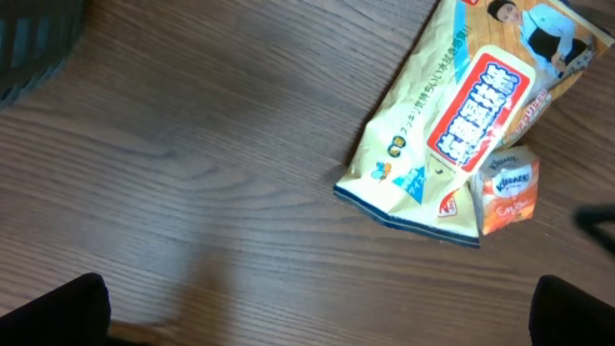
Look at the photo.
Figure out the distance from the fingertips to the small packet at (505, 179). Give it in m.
0.293 meters.
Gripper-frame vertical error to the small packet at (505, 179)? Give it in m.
0.097 meters down.
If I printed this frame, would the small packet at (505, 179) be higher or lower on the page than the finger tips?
Higher.
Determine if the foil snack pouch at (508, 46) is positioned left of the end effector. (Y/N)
N.
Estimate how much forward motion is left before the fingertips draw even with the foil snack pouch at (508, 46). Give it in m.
0.256 meters.
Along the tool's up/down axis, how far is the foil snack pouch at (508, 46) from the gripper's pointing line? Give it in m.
0.007 meters up.
